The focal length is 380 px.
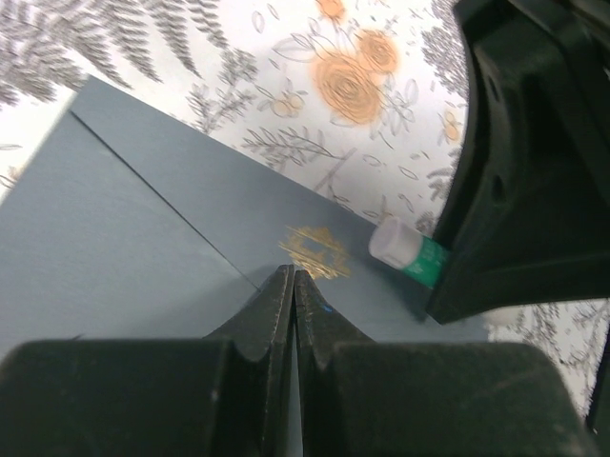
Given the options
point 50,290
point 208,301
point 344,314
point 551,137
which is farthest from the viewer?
point 344,314

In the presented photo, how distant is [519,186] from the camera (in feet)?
0.34

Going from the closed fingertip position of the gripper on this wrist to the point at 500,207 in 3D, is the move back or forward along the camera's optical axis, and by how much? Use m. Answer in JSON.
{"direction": "back", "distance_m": 0.036}

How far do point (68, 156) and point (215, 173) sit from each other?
5.2cm

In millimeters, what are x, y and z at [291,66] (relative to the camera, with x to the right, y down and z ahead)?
(-3, -84, 189)

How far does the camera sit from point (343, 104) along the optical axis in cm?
19.8

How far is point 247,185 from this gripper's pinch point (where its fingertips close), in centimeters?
4.3

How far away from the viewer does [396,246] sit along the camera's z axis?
0.15m

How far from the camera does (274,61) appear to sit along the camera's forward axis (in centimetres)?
18.5

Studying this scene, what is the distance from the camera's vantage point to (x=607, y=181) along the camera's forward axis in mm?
94

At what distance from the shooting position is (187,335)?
13.0cm

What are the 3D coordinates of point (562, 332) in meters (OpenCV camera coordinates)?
(0.165, 0.063, 0.229)

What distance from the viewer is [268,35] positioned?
0.616 ft

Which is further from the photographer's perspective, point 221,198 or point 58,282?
point 221,198

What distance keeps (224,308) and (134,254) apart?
0.04 metres

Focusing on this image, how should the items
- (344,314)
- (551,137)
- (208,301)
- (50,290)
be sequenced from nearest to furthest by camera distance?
(551,137) → (50,290) → (208,301) → (344,314)

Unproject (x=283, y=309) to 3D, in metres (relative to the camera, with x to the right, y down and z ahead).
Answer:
(-0.004, 0.021, 0.099)

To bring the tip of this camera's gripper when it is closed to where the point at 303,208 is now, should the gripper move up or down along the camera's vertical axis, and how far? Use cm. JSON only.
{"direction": "up", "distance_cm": 2.9}

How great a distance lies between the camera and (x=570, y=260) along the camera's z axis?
0.12m

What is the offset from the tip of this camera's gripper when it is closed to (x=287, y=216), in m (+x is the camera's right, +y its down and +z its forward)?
(-0.003, -0.025, 0.012)

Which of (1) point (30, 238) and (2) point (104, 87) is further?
(2) point (104, 87)

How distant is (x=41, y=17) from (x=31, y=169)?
6.3cm

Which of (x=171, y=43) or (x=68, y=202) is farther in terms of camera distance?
(x=171, y=43)

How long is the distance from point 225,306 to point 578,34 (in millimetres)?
125

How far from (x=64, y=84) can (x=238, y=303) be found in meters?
0.10

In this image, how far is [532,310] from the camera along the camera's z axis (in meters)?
0.22

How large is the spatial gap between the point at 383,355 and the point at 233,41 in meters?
0.18
